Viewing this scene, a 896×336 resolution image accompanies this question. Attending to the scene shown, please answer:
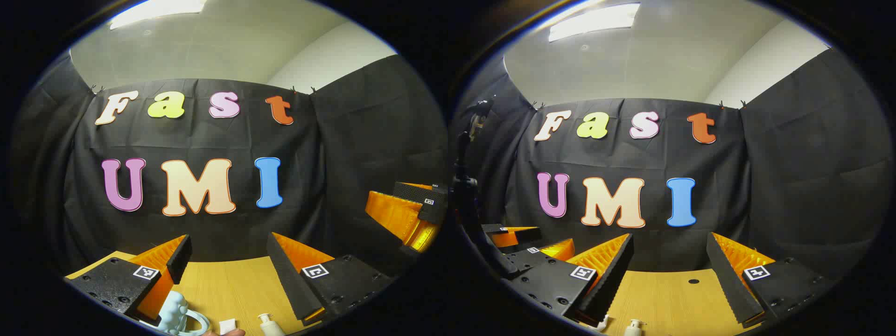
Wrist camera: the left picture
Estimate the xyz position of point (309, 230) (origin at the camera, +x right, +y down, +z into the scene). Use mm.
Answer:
(478, 402, 674)

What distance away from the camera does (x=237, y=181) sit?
699 millimetres

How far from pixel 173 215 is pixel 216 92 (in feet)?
2.673

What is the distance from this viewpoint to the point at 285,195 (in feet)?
2.388

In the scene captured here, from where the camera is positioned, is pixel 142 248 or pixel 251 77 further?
pixel 251 77

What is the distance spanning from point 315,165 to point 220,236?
0.714m

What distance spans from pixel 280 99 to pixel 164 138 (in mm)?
796

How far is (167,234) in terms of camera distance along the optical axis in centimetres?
60.9

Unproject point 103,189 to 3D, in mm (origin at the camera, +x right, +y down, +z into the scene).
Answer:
(-653, 131, 599)

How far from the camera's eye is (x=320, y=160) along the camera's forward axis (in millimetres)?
801

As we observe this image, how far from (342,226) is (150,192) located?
1.068 metres

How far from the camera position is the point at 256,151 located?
75.9cm

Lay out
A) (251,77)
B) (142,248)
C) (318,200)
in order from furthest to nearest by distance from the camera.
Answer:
(251,77) > (318,200) > (142,248)

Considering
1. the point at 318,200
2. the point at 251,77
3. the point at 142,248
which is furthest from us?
the point at 251,77

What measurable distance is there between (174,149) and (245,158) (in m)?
0.352

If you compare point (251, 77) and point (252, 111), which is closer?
point (252, 111)

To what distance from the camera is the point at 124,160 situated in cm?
63.9

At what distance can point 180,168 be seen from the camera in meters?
0.669

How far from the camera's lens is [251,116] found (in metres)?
0.812

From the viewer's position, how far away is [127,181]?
627mm

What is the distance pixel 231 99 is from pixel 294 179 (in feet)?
2.117

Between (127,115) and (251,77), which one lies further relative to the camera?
(251,77)

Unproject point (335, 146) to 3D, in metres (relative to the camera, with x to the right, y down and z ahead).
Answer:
(0.744, -0.170, 0.791)
